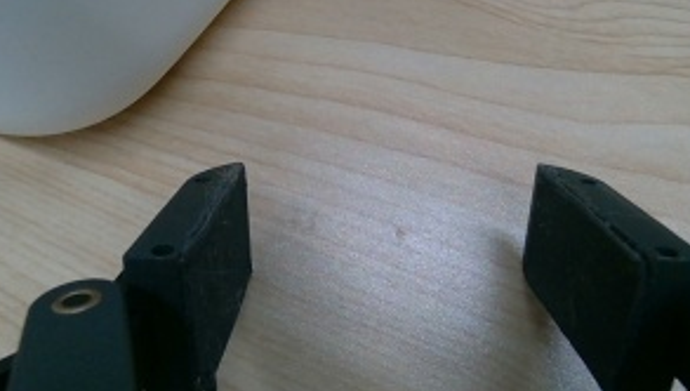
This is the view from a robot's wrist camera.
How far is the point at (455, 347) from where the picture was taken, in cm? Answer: The depth is 10.0 cm.
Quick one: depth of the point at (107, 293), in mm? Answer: Depth: 64 mm.
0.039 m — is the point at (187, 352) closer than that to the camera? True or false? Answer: False
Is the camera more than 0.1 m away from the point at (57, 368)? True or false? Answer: False
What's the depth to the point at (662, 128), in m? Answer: That's 0.124 m.
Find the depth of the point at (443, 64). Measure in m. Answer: I'd say 0.133 m.
